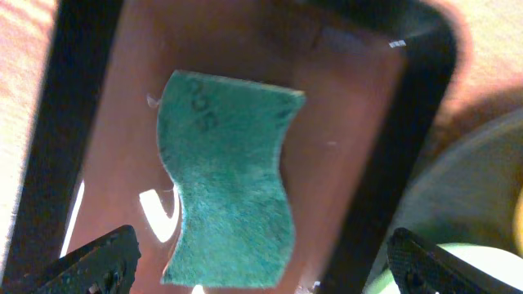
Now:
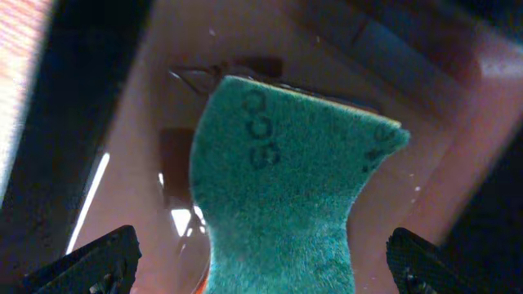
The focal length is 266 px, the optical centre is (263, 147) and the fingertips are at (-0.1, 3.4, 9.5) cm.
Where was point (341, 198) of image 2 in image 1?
[266, 149]
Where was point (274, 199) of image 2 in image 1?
[218, 152]
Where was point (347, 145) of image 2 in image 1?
[262, 109]
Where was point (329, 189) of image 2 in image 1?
[256, 142]
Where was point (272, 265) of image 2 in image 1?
[224, 202]
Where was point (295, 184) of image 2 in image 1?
[230, 140]
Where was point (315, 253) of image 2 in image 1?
[256, 193]
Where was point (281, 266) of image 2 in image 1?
[231, 203]
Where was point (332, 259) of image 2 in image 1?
[270, 197]
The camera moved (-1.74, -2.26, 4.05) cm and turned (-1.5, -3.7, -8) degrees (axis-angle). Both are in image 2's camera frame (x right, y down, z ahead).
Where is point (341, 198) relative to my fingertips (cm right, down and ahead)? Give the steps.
In image 1: (266, 149)
Lens distortion: small
With the camera's turn undone = (266, 149) rotated by (1.5, 3.7, 8) degrees = (283, 144)
Shift in x = 283 - 341 = -58 px
Pixels from centre = 283 - 263 = 20 px
Depth = (focal length × move right - pixels from centre × move ahead) / shift = (266 × (-1.74) - 20 × 4.05) / (-58) = (-462.84 - 81) / (-58) = -543.84 / (-58) = 9.4 cm
Right of the camera = (x - centre x) × depth / focal length = (341 - 263) × 9.4 / 266 = 2.8 cm
Down from the camera = (y - centre y) × depth / focal length = (198 - 147) × 9.4 / 266 = 1.8 cm
Offset = (right, down, depth) - fingertips = (2.8, 1.8, 9.4) - (-0.1, 3.4, 9.5) = (2.9, -1.6, -0.1) cm
Between the fingers? maybe
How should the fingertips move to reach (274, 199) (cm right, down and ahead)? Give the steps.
In image 1: (218, 152)
Lens distortion: small
With the camera's turn undone = (218, 152) rotated by (1.5, 3.7, 8) degrees = (236, 140)
Shift in y = 140 - 199 = -59 px
Pixels from centre = 140 - 147 = -7 px
Depth = (focal length × move down - pixels from centre × move ahead) / shift = (266 × (-2.26) - (-7) × 4.05) / (-59) = (-601.16 - (-28.35)) / (-59) = -572.81 / (-59) = 9.7 cm
Right of the camera = (x - centre x) × depth / focal length = (274 - 263) × 9.7 / 266 = 0.4 cm
Down from the camera = (y - centre y) × depth / focal length = (199 - 147) × 9.7 / 266 = 1.9 cm
Offset = (right, down, depth) - fingertips = (0.4, 1.9, 9.7) - (-0.1, 3.4, 9.5) = (0.5, -1.5, 0.2) cm
Between the fingers? maybe
